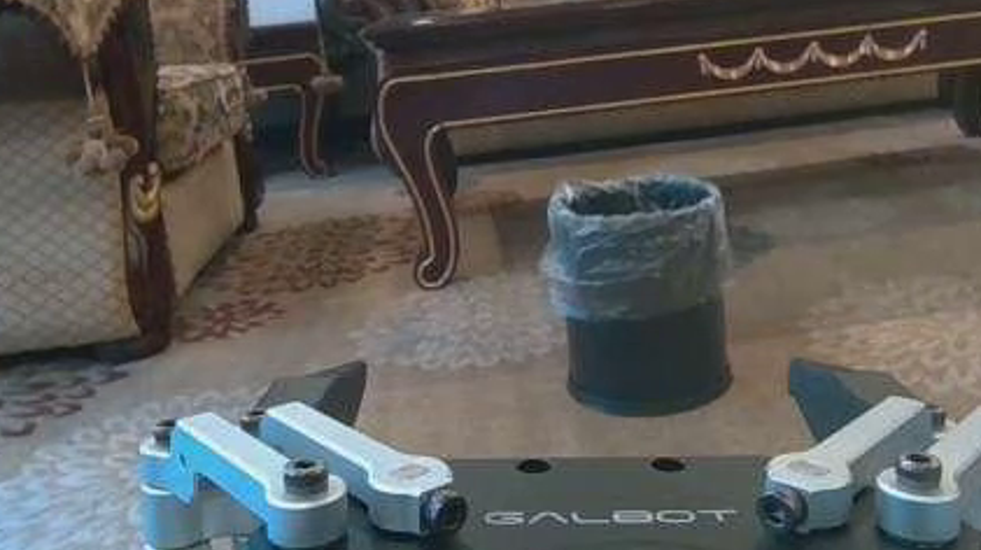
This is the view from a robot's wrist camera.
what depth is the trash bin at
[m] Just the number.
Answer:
1.140
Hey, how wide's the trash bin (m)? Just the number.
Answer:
0.217
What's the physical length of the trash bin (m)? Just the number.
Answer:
0.335
